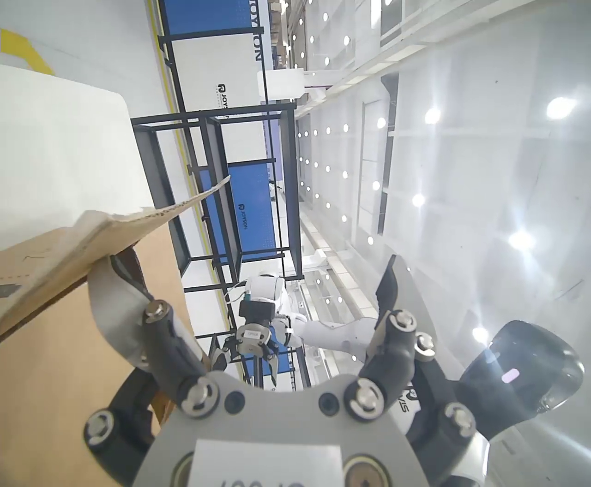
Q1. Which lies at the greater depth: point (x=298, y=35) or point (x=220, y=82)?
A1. point (x=298, y=35)

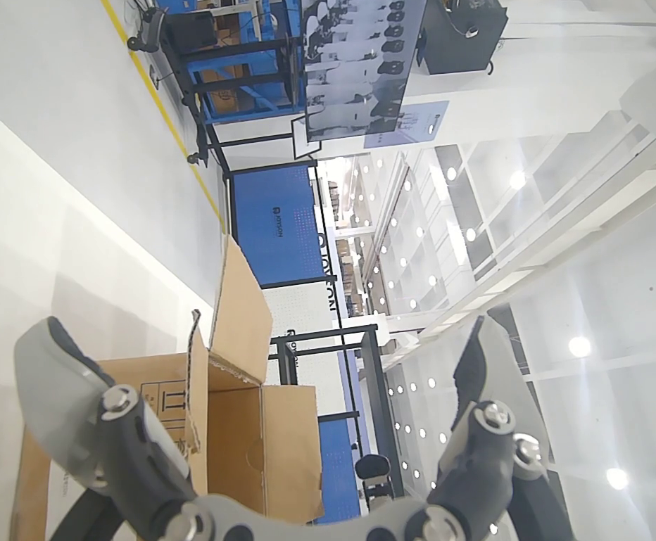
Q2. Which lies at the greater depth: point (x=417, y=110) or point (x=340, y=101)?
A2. point (x=417, y=110)

